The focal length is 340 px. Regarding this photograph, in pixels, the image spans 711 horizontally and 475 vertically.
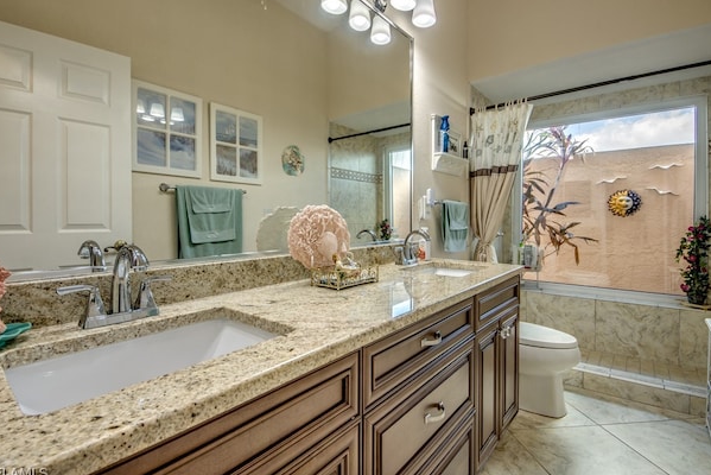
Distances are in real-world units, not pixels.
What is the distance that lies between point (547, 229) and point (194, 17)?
3130 mm

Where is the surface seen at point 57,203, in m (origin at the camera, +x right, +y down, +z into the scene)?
(-0.67, -0.08, 0.75)

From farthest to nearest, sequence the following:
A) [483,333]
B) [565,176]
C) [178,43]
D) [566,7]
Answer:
1. [565,176]
2. [566,7]
3. [483,333]
4. [178,43]

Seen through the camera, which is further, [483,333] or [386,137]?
[386,137]

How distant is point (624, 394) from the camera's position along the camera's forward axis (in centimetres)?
221

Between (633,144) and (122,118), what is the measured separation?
3421 mm

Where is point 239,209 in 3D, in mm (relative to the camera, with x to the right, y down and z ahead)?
(-394, -94, 1143)

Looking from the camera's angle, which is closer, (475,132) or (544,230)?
(475,132)

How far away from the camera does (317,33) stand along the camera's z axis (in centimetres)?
146

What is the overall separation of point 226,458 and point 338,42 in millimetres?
1619

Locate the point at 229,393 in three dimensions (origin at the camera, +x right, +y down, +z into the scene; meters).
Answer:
(-0.17, 0.21, 0.46)

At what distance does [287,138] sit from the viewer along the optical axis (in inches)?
51.8

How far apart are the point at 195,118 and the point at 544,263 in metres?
3.12

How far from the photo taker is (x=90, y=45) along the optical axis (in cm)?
79

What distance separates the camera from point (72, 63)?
2.49ft

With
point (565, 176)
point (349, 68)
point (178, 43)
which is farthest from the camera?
point (565, 176)

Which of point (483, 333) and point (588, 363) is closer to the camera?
point (483, 333)

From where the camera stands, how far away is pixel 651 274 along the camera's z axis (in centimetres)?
273

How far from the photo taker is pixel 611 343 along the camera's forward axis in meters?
2.70

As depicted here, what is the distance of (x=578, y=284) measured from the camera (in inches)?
119

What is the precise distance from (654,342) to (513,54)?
2.33m

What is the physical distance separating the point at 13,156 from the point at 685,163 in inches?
146

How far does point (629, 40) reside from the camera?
2.09m
